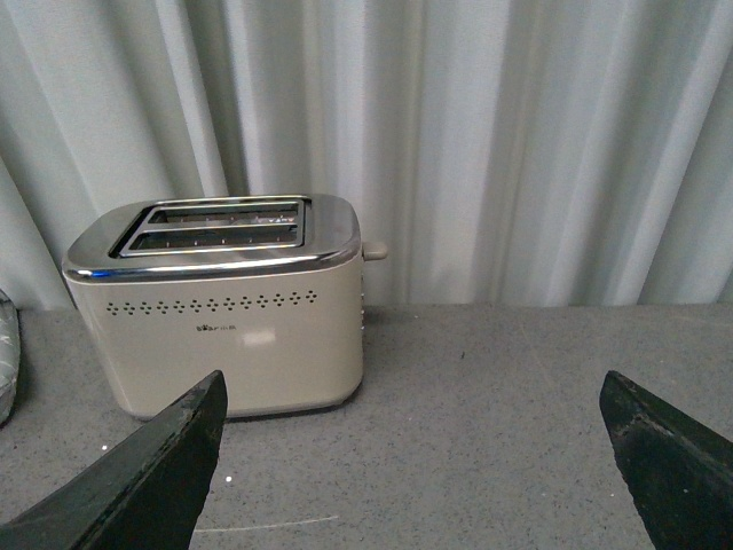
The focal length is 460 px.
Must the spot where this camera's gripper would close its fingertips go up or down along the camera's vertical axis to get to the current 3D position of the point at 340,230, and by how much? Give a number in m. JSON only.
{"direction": "up", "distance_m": 0.066}

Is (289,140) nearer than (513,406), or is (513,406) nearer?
(513,406)

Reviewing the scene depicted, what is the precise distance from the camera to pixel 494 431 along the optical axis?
438 millimetres

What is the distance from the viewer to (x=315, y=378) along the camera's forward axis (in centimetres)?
42.6

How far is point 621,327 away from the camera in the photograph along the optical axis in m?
0.59

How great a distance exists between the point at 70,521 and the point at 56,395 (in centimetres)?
52.0

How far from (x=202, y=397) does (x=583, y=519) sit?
1.255 ft

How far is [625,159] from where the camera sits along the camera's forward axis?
565 millimetres

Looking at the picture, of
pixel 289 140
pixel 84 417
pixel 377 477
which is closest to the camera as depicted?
pixel 377 477

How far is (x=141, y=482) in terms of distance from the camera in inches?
2.67

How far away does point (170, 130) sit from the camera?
0.54m

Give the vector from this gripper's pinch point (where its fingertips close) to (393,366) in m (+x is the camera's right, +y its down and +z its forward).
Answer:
(0.022, 0.075, 0.420)

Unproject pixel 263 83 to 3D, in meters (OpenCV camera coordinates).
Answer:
(-0.113, -0.216, 0.496)

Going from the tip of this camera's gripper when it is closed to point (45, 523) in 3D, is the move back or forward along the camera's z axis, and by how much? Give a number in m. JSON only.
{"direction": "back", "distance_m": 0.041}

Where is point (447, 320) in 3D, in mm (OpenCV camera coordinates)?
(104, 52, 599)

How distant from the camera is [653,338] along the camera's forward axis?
0.56 m

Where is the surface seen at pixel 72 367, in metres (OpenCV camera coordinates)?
(-0.338, 0.100, 0.518)

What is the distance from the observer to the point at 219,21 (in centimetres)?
48.6

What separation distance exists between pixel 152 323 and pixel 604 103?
511 mm

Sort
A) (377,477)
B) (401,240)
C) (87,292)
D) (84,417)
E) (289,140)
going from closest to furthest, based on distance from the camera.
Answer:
1. (87,292)
2. (377,477)
3. (84,417)
4. (289,140)
5. (401,240)

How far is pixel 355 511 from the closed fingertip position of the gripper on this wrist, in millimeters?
316

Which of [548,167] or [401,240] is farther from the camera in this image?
[401,240]

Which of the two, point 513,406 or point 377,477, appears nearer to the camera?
point 377,477

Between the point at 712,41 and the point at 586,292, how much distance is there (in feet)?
1.08

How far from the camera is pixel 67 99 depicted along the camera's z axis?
484 millimetres

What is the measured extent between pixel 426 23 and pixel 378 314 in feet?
1.15

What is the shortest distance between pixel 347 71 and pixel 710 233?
20.27 inches
